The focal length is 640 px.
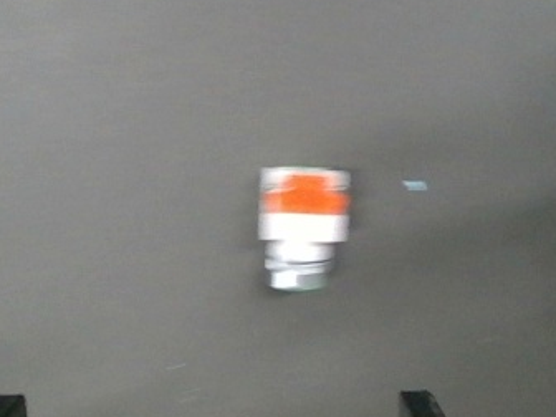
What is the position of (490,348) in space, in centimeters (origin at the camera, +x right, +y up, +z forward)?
(12.2, -8.0, 37.2)

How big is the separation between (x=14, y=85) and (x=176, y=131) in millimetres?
88

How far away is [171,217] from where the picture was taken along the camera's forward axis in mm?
349

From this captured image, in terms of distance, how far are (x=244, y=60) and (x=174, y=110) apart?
45 mm

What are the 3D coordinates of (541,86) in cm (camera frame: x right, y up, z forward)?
(13.9, 6.4, 34.0)

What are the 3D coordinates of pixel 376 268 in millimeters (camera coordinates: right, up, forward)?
(54, -33, 360)

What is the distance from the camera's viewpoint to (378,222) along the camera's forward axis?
1.161ft

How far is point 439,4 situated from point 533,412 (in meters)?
0.241

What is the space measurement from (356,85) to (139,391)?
21.2 centimetres

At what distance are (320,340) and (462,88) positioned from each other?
0.159 metres

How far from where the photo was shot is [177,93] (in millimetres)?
334

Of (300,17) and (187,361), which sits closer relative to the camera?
(300,17)

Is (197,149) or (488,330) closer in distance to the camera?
(197,149)

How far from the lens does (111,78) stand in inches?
13.04

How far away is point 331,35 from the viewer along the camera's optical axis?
13.02 inches

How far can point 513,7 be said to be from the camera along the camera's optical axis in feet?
1.085

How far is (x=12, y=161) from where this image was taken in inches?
13.34

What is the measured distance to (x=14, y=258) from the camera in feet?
1.152

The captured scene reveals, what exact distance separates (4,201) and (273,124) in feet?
0.500

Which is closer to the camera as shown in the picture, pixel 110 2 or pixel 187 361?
pixel 110 2

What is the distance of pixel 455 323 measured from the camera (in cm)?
36.8
